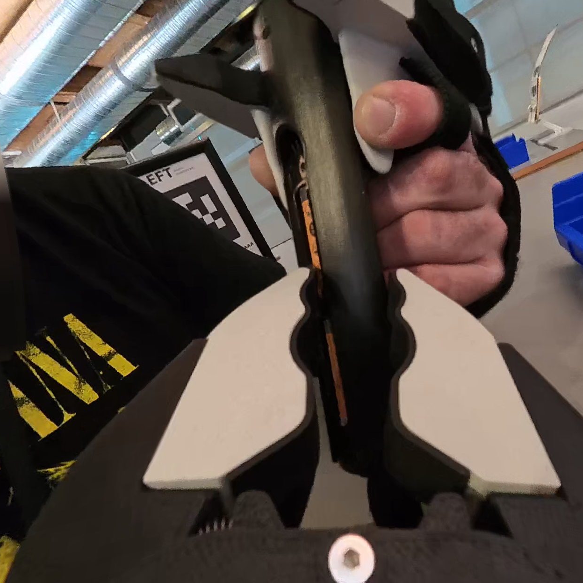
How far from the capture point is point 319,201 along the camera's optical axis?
129mm

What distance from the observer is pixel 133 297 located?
1.250 feet

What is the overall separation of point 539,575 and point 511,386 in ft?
0.126

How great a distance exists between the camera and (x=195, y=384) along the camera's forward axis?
8.4 centimetres

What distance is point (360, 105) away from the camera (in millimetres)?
125

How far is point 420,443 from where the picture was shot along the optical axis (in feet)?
0.213

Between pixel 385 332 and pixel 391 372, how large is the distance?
0.045 ft

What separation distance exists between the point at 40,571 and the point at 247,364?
45 mm

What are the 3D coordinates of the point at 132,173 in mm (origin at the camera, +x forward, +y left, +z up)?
(813, 299, 231)

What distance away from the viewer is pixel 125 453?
71 millimetres

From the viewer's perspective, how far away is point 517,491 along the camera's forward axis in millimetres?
56

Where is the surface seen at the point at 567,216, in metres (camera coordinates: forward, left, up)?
(0.426, -0.352, 0.096)

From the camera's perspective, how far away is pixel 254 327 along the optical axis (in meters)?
0.100

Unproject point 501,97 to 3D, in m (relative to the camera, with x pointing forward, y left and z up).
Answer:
(4.181, -2.536, 2.326)

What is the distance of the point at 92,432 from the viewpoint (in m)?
0.324
